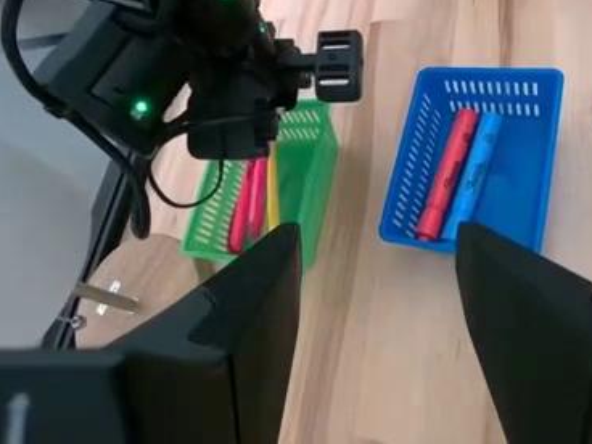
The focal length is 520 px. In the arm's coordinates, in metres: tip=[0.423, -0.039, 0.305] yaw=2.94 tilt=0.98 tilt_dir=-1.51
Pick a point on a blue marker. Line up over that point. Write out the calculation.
Blue marker: at (483, 145)
Going straight down, the gripper lands at: (513, 424)
Offset right in the picture ≈ 0.014 m (measured parallel to the ground, though from here the point appears left of the landing spot)
Offset up in the picture ≈ 0.203 m
Picture right, in the arm's axes = (cos(yaw), sin(yaw)) = (cos(2.94), sin(2.94)) = (-0.980, 0.200)
Picture up, in the arm's axes = (-sin(yaw), cos(yaw)) = (-0.200, -0.980)
Move = offset right × picture right + offset up × picture up = 0.014 × (-0.980, 0.200) + 0.203 × (-0.200, -0.980) = (-0.054, -0.196) m
New position = tip + move = (0.423, -0.039) + (-0.054, -0.196) = (0.369, -0.235) m
Length of the move = √((-0.054)² + (-0.196)²) = 0.203 m
Lined up before the move (within 0.02 m)? 0.203 ≥ 0.02, so no
